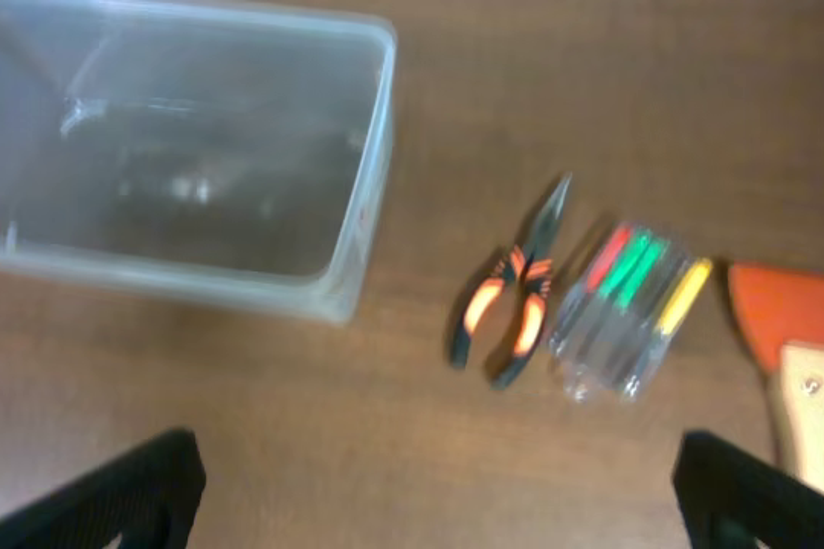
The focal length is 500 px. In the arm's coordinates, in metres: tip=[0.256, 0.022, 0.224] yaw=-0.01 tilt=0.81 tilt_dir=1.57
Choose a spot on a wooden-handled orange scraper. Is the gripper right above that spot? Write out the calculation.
Wooden-handled orange scraper: at (809, 314)
Spot straight below the gripper: (442, 464)
Offset right in the picture ≈ 0.245 m
Offset up in the picture ≈ 0.093 m
Picture right, in the arm's axes = (cos(yaw), sin(yaw)) = (cos(-0.01), sin(-0.01)) = (1.000, -0.010)
Picture up, in the arm's axes = (-sin(yaw), cos(yaw)) = (0.010, 1.000)
Move = offset right × picture right + offset up × picture up = 0.245 × (1.000, -0.010) + 0.093 × (0.010, 1.000) = (0.246, 0.091) m
Goal = tip + move = (0.256, 0.022) + (0.246, 0.091) = (0.502, 0.113) m
Distance to move = √(0.246² + 0.091²) = 0.262 m
Lined up (within 0.02 m)? 0.262 ≥ 0.02, so no
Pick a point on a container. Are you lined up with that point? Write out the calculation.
Container: at (174, 130)
Spot straight below the gripper: (442, 464)
Offset right in the picture ≈ -0.220 m
Offset up in the picture ≈ 0.255 m
Picture right, in the arm's axes = (cos(yaw), sin(yaw)) = (cos(-0.01), sin(-0.01)) = (1.000, -0.010)
Picture up, in the arm's axes = (-sin(yaw), cos(yaw)) = (0.010, 1.000)
Move = offset right × picture right + offset up × picture up = -0.220 × (1.000, -0.010) + 0.255 × (0.010, 1.000) = (-0.217, 0.257) m
Goal = tip + move = (0.256, 0.022) + (-0.217, 0.257) = (0.039, 0.279) m
Distance to move = √((-0.217)² + 0.257²) = 0.336 m
Lined up (within 0.02 m)? 0.336 ≥ 0.02, so no
